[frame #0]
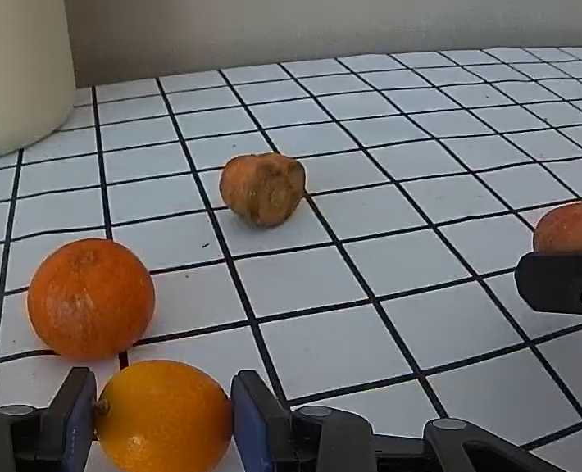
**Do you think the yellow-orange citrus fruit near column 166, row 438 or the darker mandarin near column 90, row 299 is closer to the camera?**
yellow-orange citrus fruit

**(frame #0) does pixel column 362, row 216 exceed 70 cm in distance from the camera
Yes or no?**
No

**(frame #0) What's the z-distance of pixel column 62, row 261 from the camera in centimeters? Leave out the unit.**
18.8

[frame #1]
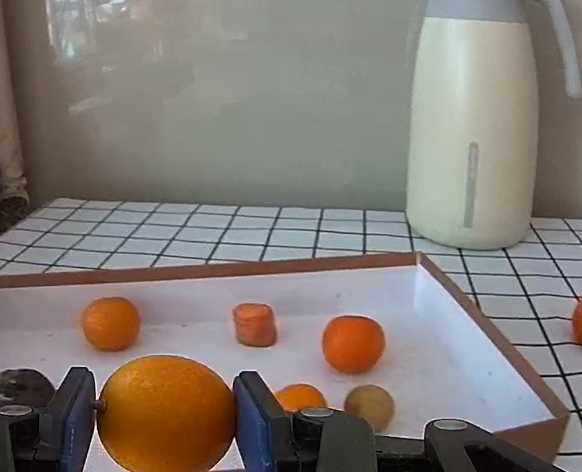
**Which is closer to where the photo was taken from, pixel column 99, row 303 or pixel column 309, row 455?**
pixel column 309, row 455

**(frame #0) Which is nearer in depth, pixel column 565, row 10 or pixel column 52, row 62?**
pixel column 52, row 62

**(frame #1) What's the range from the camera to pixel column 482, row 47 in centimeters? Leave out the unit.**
52.2

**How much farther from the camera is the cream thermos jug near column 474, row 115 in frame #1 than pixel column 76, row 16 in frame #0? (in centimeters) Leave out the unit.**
11.5

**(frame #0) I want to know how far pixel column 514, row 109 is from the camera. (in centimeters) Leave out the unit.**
39.7

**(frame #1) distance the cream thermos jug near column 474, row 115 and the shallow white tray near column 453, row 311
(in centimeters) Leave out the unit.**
21.6

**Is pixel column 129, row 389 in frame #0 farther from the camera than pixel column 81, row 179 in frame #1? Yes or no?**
No

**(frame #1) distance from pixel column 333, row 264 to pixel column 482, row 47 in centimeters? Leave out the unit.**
25.0

